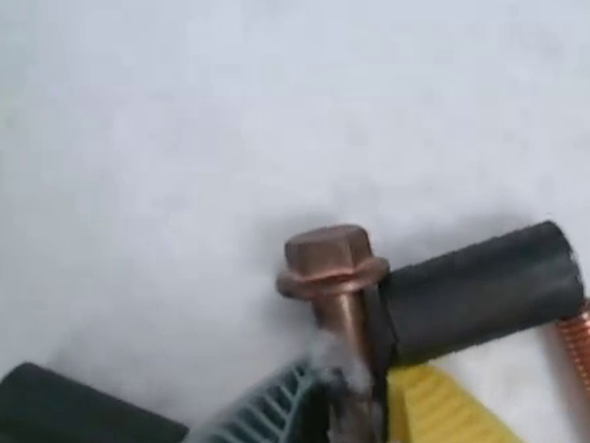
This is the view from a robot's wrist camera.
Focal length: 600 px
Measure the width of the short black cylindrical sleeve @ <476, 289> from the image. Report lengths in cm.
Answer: 1.8 cm or so.
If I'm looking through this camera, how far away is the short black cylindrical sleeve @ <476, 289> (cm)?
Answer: The short black cylindrical sleeve @ <476, 289> sits about 10.9 cm away.
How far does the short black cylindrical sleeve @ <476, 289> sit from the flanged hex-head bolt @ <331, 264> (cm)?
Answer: 2.7 cm or so.
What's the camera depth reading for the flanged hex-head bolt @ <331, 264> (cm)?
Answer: About 10.5 cm from the camera.
